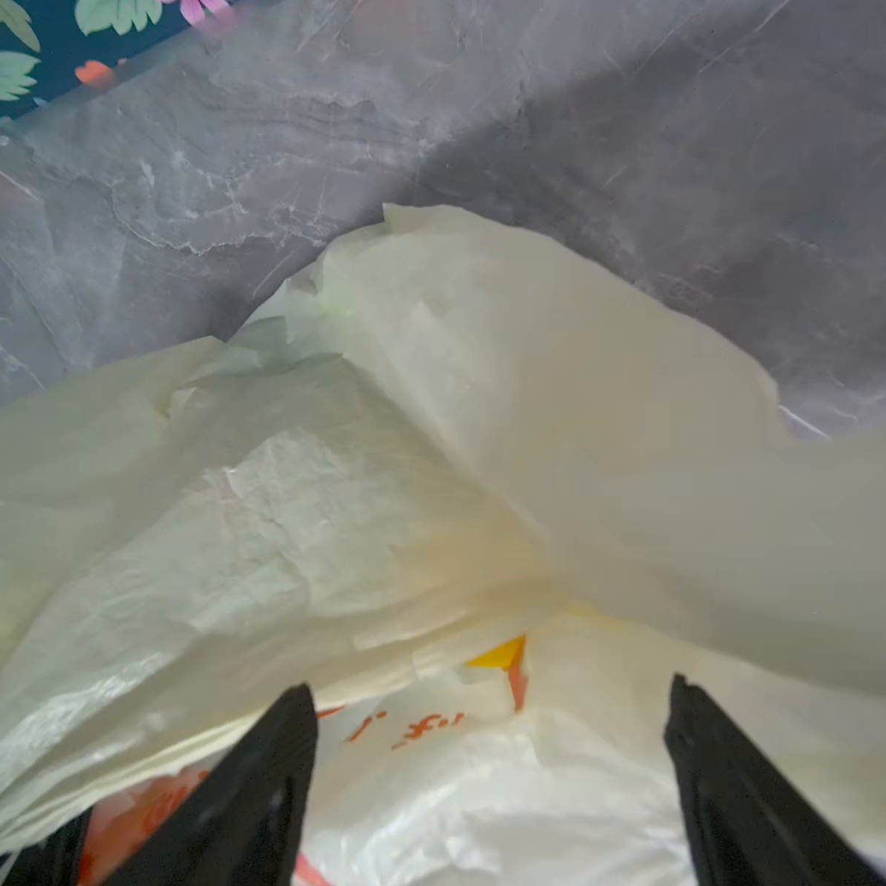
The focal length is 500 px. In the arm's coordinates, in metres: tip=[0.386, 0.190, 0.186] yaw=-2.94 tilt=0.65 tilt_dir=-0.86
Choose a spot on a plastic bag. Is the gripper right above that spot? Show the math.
Plastic bag: pixel (183, 537)
Spot straight below the gripper: (600, 562)
Offset right in the picture ≈ -0.119 m
Offset up in the picture ≈ 0.023 m
Picture right, in the arm's axes = (cos(yaw), sin(yaw)) = (cos(-2.94), sin(-2.94)) = (-0.980, -0.200)
Picture up, in the arm's axes = (-sin(yaw), cos(yaw)) = (0.200, -0.980)
Move = offset right × picture right + offset up × picture up = -0.119 × (-0.980, -0.200) + 0.023 × (0.200, -0.980) = (0.121, 0.001) m
Target = tip + move = (0.386, 0.190) + (0.121, 0.001) = (0.507, 0.191) m
Distance to move = √(0.121² + 0.001²) = 0.121 m
Lined up (within 0.02 m)? 0.121 ≥ 0.02, so no
